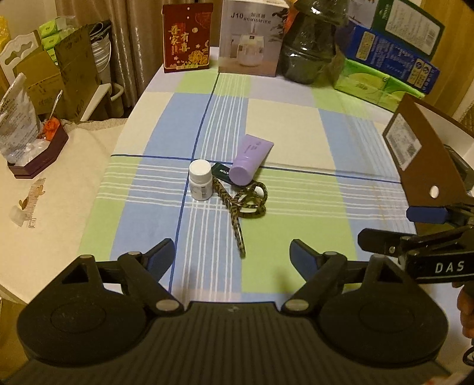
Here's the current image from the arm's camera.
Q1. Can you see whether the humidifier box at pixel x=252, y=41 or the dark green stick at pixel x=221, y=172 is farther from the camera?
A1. humidifier box

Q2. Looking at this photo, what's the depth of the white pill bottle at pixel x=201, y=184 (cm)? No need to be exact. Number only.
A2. 24

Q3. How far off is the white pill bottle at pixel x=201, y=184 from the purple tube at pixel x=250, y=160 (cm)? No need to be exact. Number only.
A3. 7

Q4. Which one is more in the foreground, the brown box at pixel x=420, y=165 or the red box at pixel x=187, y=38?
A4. brown box

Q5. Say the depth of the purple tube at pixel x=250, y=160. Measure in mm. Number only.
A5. 261

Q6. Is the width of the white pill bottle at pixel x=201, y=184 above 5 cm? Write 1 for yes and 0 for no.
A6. 0

